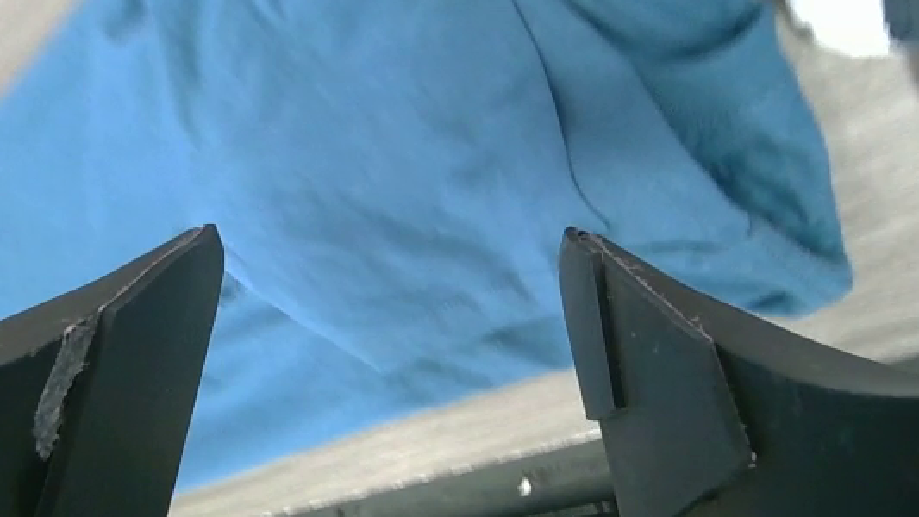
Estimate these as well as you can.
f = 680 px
Input: Which vertical rule-of-thirds line is the blue cloth near column 321, row 61 farther from: left or right?
(a) right
(b) left
Output: a
Input: If the image were rotated by four quarter turns, would the blue cloth near column 321, row 61 sit on the left or right?
(a) right
(b) left
Output: b
